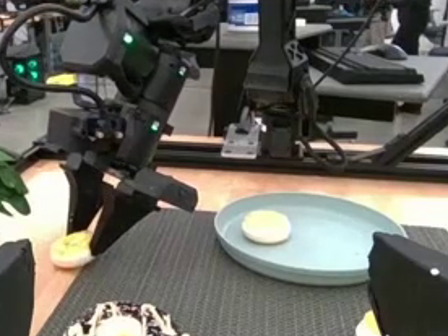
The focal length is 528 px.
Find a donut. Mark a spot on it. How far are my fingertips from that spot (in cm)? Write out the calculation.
Where the fingertips would meet: pixel (198, 250), depth ≈ 11.0 cm
Donut: pixel (71, 251), depth ≈ 50.9 cm
Forward = object depth − fingertip depth = 50.9 − 11.0 = 39.9 cm
Right of the fingertips ≈ -8.4 cm
Down from the fingertips ≈ 7.0 cm
Distance = √(forward² + right² + down²) = √(39.9² + (-8.4)² + 7.0²) = 41.4 cm
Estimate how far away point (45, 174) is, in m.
0.758
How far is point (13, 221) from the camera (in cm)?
60.6
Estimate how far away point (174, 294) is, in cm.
45.5
